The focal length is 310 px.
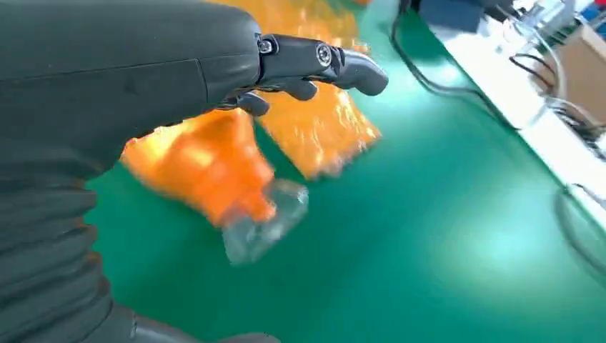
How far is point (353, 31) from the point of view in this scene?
0.429 m

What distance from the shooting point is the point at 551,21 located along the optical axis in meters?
0.623

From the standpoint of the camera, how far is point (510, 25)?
67.0 cm

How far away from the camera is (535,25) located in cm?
63.8

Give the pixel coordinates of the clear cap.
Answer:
[266, 224]
